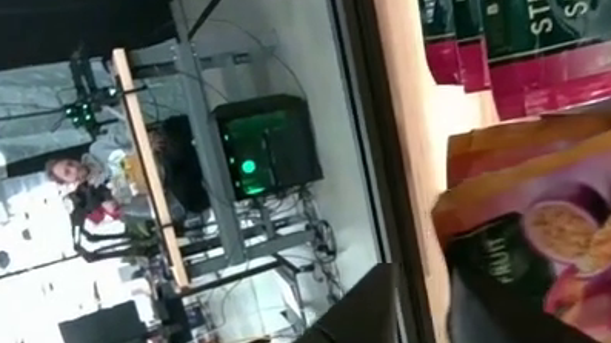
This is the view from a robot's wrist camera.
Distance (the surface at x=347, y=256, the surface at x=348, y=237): 12 centimeters
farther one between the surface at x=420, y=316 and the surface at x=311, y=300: the surface at x=311, y=300
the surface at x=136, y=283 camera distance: 302 centimeters
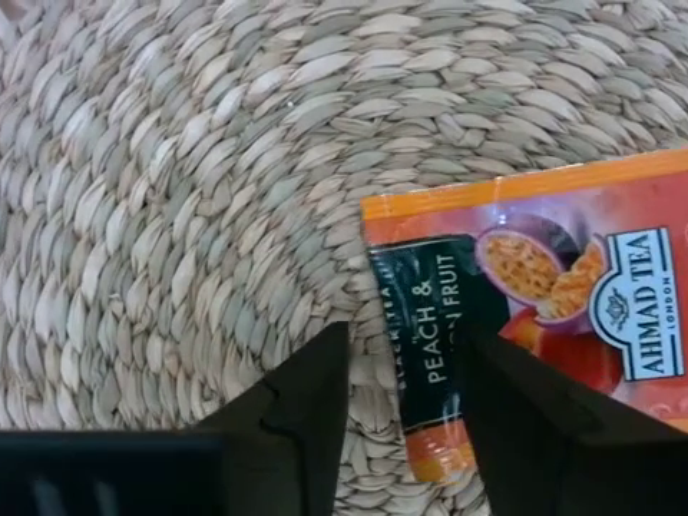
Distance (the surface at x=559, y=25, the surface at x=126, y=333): 13 centimeters
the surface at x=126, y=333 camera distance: 11 centimeters
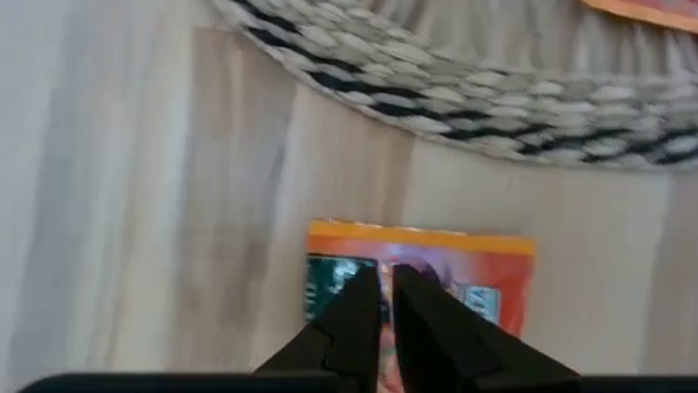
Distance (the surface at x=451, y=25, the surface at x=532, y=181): 6 centimeters
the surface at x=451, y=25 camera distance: 15 centimeters
